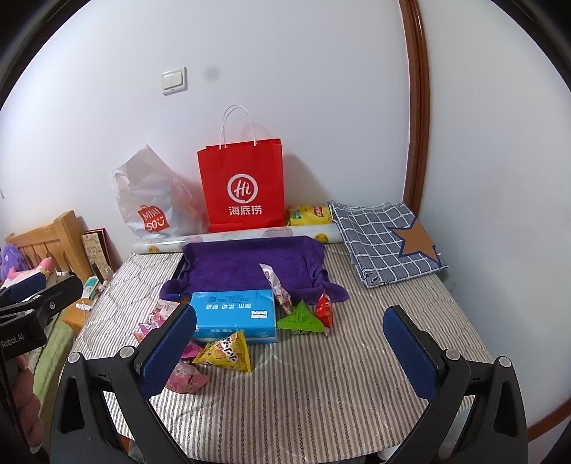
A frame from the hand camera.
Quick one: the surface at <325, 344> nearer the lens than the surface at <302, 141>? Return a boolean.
True
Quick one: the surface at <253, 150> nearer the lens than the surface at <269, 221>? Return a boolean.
True
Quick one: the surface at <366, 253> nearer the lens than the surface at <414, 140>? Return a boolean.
True
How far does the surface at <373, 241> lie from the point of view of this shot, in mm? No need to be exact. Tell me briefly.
Approximately 555 mm.
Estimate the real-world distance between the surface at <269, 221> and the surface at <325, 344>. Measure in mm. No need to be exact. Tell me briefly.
Roughly 384 mm in a straight line.
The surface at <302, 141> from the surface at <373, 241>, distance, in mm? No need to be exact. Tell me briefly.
Approximately 368 mm.
